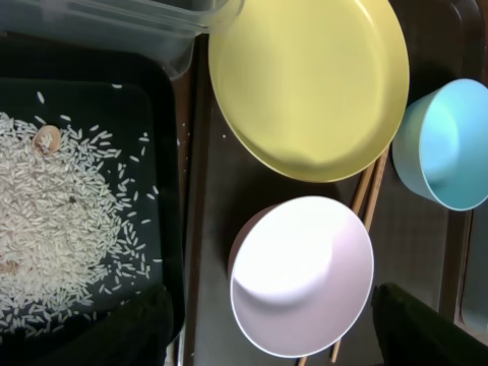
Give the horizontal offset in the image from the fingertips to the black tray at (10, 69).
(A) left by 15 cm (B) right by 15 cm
A
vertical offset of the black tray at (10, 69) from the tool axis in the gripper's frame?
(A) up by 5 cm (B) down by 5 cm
A
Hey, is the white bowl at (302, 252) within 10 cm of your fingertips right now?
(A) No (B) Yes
A
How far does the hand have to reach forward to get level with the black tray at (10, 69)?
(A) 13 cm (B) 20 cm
A
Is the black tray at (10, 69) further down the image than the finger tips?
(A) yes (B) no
B
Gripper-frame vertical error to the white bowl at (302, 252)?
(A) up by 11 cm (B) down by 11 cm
B
